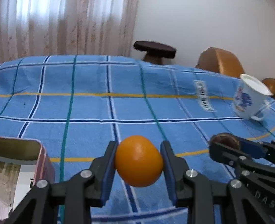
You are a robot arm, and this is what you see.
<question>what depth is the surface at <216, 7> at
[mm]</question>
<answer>1662 mm</answer>
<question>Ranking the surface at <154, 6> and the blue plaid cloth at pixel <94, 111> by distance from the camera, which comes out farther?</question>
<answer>The surface at <154, 6></answer>
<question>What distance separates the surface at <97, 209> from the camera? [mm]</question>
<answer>130 mm</answer>
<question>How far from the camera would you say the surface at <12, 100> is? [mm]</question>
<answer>244 mm</answer>
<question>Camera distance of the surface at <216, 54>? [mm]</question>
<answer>1191 mm</answer>
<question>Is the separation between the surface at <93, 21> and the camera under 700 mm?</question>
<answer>No</answer>
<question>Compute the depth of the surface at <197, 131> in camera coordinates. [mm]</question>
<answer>261 mm</answer>
